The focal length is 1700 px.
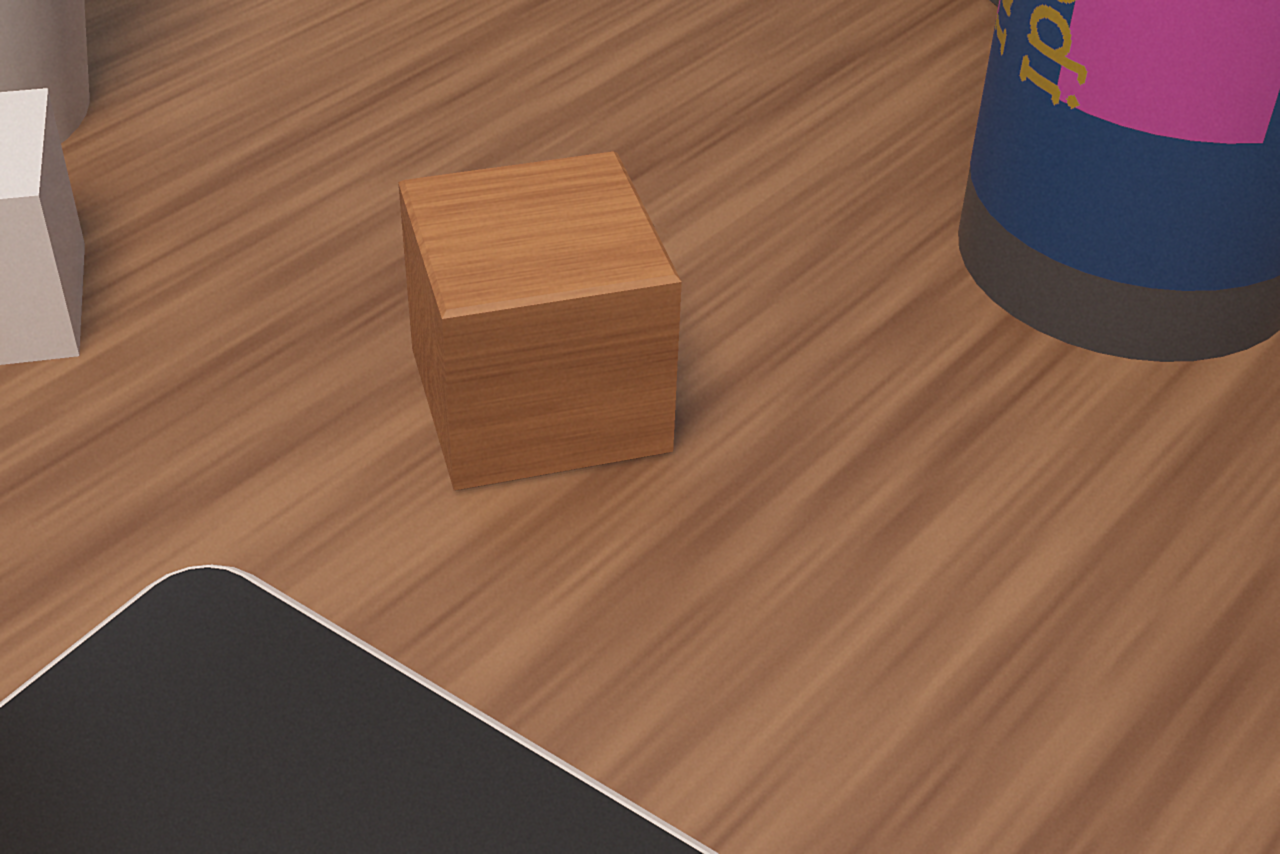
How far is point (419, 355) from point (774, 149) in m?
0.095

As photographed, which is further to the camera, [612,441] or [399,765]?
[612,441]

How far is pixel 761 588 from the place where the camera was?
9.64 inches

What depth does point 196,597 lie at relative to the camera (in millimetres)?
230

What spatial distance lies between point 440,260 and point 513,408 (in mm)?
24

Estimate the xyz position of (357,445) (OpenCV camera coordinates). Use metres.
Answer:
(-0.044, 0.003, 0.265)

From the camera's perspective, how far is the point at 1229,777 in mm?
222

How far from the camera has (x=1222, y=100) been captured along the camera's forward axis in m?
0.252

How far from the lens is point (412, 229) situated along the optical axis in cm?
25.2

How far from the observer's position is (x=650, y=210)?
0.315 m

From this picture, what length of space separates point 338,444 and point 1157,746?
0.421 feet

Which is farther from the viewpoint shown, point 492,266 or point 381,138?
point 381,138

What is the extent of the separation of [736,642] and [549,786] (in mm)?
40

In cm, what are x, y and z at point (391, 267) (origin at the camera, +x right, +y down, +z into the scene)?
(-4.4, -2.8, 30.0)

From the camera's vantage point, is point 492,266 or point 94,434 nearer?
point 492,266

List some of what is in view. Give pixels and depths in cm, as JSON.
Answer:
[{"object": "block", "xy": [540, 317], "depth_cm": 24.0}]

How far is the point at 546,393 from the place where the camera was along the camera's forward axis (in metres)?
0.250

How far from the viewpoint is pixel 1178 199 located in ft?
0.866
